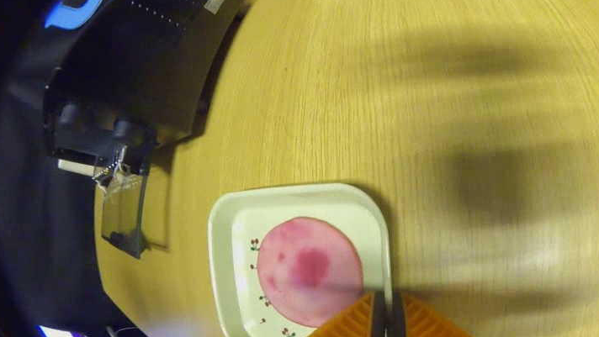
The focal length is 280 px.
**Question:** What's the depth of the food at 307,271 in this frame? A rough figure will do.
**Answer:** 17 cm

**Question:** What's the depth of the plate at 238,227 in this frame? A rough figure will do.
**Answer:** 22 cm

**Question:** What's the depth of the surface at 271,86 in this frame? A rough figure will do.
**Answer:** 23 cm

**Question:** What's the depth of the surface at 283,33 in this frame? A rough figure will do.
**Answer:** 25 cm

**Question:** What's the depth of the surface at 474,113 in this frame? A rough figure will do.
**Answer:** 12 cm

**Question:** What's the depth of the yellow wooden desk at 515,83 in this frame? A rough figure will do.
**Answer:** 11 cm

**Question:** Does the surface at 544,197 lie beyond 4 cm of the camera? Answer yes or no.
**Answer:** Yes

**Question:** What distance separates the surface at 547,223 from the camera? A rough figure will do.
**Answer:** 9 cm

